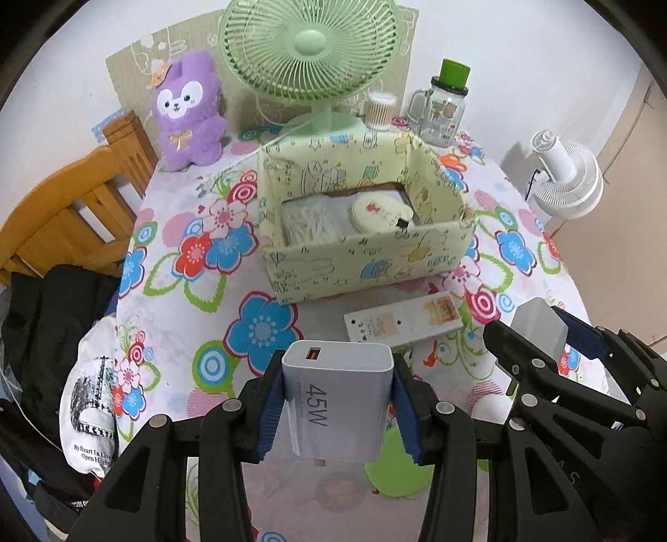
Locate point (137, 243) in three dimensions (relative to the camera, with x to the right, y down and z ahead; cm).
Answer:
(-30.8, -7.4, 30.4)

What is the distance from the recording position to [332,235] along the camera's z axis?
0.932 ft

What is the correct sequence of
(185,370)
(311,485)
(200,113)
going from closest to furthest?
(311,485)
(185,370)
(200,113)

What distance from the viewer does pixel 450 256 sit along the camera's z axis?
0.245 m

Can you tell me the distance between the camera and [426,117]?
384 millimetres

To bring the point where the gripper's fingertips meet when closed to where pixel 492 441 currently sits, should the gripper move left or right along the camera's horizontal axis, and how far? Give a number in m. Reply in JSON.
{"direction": "right", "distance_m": 0.049}

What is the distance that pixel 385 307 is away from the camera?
0.253m

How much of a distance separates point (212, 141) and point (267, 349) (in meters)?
0.368

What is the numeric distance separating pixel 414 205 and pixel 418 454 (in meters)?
0.307

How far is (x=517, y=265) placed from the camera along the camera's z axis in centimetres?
30.8

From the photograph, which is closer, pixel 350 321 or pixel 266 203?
pixel 266 203

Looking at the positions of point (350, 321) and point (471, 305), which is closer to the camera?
point (350, 321)

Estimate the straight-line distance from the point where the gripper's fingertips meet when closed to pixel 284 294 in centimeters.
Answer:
12.9

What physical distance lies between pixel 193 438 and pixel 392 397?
7.9 centimetres

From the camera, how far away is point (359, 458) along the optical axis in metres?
0.107

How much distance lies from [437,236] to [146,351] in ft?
1.100

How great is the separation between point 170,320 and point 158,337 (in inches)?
1.02

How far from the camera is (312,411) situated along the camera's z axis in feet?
0.332

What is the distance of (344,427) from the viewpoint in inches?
3.95

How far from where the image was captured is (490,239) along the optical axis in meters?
0.326

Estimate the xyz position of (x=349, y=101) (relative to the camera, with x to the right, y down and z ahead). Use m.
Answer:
(0.029, -0.408, 0.439)

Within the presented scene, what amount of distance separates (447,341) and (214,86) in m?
0.514

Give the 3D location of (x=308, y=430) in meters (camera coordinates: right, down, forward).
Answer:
(-0.013, 0.064, 0.105)

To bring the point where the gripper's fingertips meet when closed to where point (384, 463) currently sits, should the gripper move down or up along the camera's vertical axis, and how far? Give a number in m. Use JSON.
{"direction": "down", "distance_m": 0.126}

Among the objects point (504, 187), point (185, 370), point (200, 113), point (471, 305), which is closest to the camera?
point (185, 370)

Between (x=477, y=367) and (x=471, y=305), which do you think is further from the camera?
(x=471, y=305)

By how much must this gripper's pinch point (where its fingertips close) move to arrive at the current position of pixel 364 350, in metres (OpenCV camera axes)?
(0.013, -0.009, -0.021)
